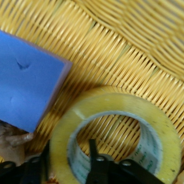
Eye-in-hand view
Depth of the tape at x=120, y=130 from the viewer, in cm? 17.5 centimeters
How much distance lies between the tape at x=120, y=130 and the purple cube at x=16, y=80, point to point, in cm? 12.4 centimeters
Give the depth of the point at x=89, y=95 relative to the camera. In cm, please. 12.9 centimeters
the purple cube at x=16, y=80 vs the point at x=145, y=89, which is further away the point at x=145, y=89
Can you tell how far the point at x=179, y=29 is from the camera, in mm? 116 millimeters
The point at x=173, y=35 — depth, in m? 0.121 meters
